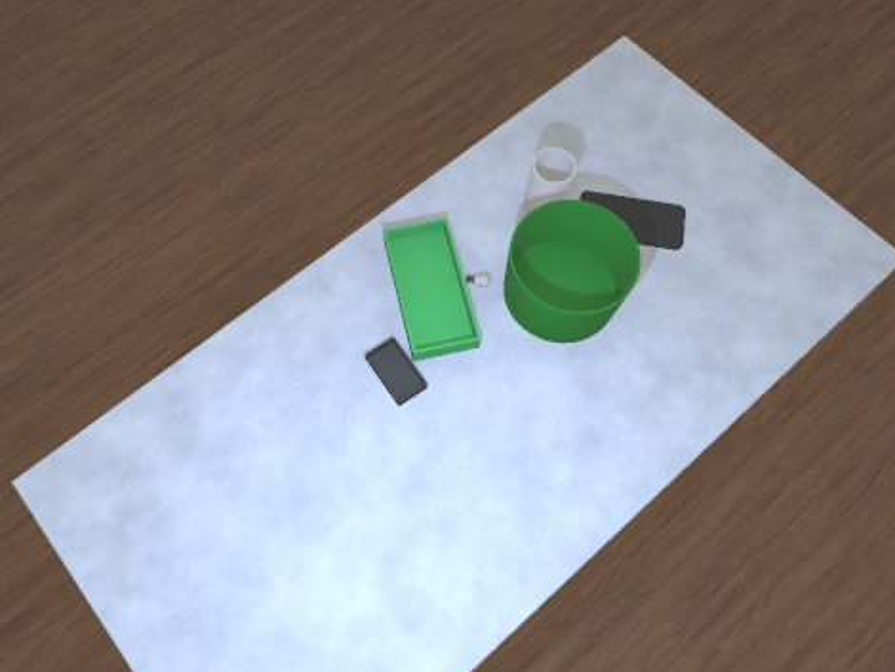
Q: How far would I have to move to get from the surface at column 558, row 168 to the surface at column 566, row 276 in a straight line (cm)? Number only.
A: 15.5
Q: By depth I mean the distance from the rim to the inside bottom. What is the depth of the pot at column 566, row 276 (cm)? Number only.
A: 9.6
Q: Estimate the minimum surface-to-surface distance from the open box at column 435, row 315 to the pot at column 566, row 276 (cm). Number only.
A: 5.1
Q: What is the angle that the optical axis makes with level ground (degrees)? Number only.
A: 67
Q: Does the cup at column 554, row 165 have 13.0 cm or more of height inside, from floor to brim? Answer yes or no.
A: no
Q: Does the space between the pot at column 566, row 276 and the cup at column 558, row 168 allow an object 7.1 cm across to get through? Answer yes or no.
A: no
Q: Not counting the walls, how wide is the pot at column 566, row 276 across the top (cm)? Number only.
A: 15.8
